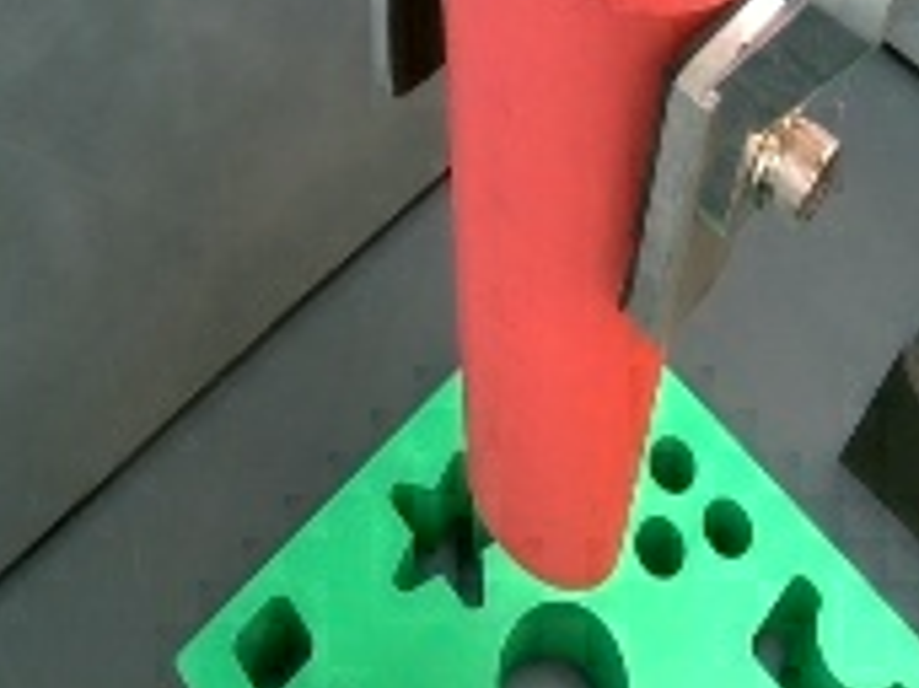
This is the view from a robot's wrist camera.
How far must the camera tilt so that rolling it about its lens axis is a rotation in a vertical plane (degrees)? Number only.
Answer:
56
